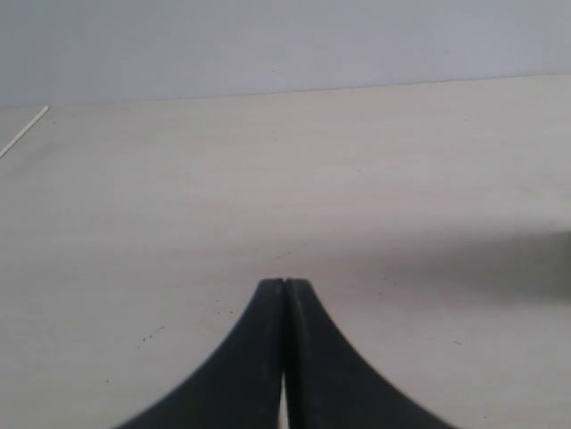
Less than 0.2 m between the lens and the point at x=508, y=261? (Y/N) N
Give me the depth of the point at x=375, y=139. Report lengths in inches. 20.9 in
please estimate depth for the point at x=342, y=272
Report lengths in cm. 36.1 cm
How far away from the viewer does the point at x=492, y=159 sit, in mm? 479 mm
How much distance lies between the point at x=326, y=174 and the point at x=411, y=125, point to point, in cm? 15.0 cm
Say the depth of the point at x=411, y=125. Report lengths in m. 0.552 m
